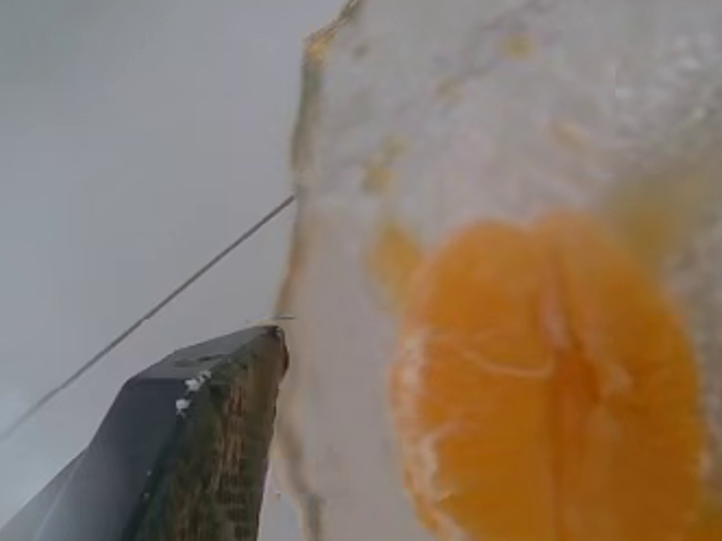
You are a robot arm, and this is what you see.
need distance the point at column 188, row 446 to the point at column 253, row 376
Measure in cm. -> Just about 2.1 cm.
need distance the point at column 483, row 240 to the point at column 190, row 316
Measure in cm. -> Just about 11.4 cm.
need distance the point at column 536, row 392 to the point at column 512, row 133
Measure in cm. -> Just about 6.5 cm.
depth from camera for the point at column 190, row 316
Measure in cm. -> It's roughly 23.8 cm from the lens.
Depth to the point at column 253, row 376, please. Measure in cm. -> 9.3 cm, roughly.
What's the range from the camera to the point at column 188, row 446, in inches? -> Close to 2.8 in.
